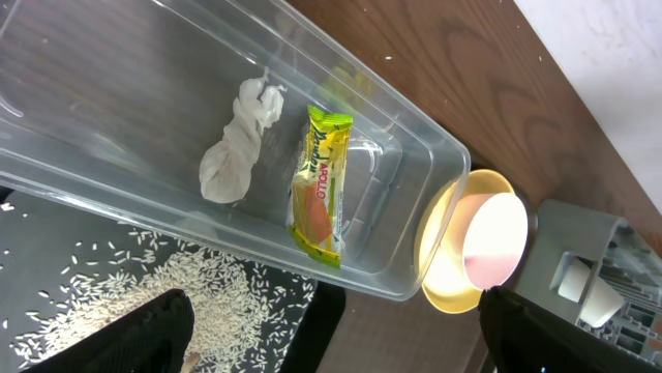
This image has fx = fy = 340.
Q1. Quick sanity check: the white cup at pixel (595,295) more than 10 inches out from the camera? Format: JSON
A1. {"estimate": true}

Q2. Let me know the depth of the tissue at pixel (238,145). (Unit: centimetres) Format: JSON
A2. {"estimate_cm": 25}

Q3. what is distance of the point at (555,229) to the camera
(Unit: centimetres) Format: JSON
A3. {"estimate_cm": 49}

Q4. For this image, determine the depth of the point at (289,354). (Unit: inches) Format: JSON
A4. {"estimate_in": 13}

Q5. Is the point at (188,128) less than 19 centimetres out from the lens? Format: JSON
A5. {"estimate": false}

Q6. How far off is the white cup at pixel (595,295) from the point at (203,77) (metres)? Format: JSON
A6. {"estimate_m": 0.55}

